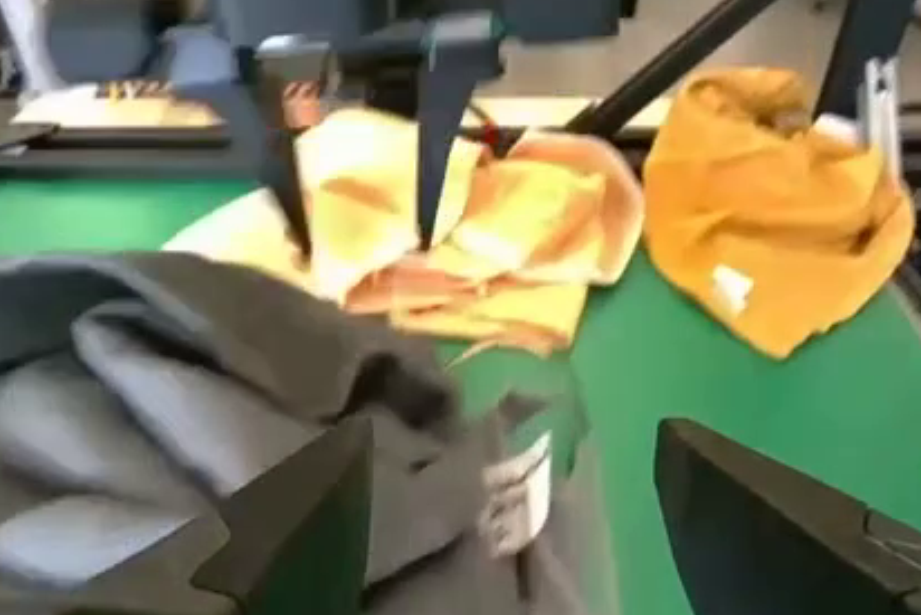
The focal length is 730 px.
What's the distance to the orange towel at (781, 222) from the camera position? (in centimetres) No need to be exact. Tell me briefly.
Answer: From the lens, the orange towel at (781, 222) is about 50 centimetres away.
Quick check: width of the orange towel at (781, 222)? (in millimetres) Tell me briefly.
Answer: Edge to edge, the orange towel at (781, 222) spans 186 millimetres.
